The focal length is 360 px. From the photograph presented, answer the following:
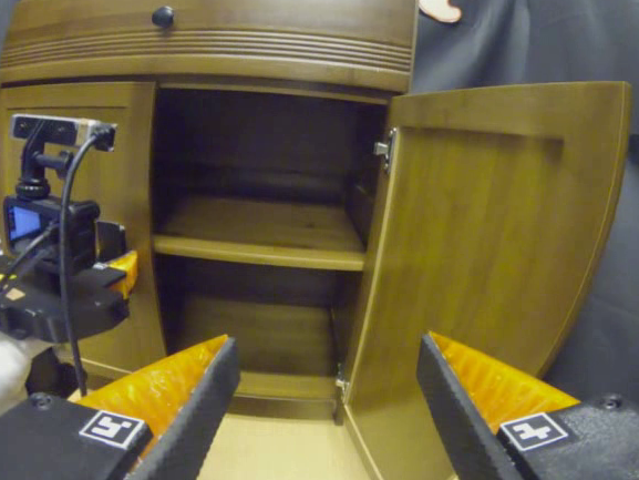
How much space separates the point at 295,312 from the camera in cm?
81.3

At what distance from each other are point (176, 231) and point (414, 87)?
769 mm

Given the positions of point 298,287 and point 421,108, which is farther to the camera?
point 298,287

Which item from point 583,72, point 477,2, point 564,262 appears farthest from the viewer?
point 477,2

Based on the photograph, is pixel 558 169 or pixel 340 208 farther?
pixel 340 208

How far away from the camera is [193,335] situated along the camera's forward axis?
2.172 feet

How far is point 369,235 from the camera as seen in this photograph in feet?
1.532

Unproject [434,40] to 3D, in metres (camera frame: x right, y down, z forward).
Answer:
(0.332, -0.642, 0.824)

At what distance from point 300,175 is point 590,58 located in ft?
2.736

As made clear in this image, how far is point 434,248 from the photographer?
29.6 centimetres

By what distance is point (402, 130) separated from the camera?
0.351 meters

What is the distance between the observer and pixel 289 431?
562 millimetres

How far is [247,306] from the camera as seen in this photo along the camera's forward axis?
80.5 centimetres

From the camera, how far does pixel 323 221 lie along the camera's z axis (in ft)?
1.963

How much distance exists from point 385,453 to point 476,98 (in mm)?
457

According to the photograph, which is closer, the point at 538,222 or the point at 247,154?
the point at 538,222

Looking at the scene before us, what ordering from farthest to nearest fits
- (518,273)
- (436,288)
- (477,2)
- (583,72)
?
(477,2) → (583,72) → (436,288) → (518,273)

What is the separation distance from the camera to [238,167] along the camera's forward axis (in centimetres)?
71.1

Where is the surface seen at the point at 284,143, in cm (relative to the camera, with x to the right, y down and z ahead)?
(-7.5, -22.5, 70.4)

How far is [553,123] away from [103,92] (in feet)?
1.444

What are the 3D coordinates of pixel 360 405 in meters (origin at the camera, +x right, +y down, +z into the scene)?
(0.058, 0.280, 0.471)

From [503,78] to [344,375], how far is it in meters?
1.040

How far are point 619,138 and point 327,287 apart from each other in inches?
30.37
